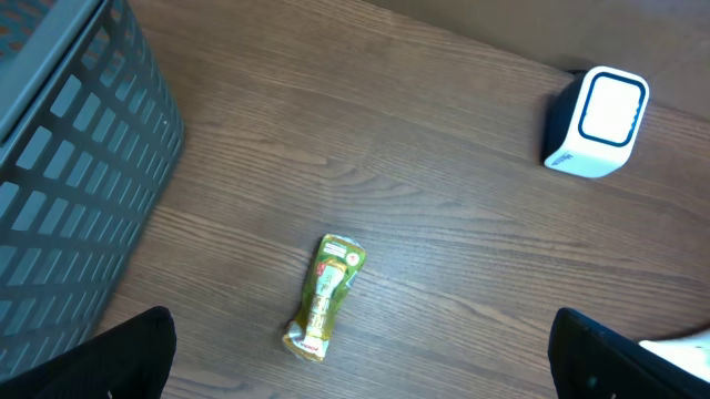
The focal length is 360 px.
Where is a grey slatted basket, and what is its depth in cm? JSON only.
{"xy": [92, 128], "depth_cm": 25.3}
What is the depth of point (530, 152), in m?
0.51
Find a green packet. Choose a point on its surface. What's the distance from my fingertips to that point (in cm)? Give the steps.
Where the fingertips would meet: pixel (352, 328), depth ≈ 9.5 cm
Green packet: pixel (338, 261), depth ≈ 39.8 cm
Forward = object depth − fingertip depth = 39.8 − 9.5 = 30.3 cm
Right of the fingertips ≈ -1.9 cm
Down from the fingertips ≈ 3.3 cm
Distance = √(forward² + right² + down²) = √(30.3² + (-1.9)² + 3.3²) = 30.5 cm
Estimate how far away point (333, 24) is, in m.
0.52
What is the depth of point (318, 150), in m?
0.47
